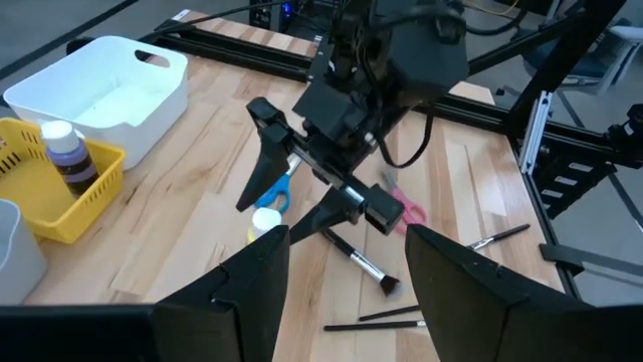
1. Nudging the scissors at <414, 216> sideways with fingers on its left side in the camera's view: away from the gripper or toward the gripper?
Away from the gripper.
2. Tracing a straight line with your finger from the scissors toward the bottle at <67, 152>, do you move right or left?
Left.
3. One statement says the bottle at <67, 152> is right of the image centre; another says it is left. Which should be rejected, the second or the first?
The first.
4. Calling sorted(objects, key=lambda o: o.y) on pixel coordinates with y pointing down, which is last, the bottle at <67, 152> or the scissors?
The scissors.
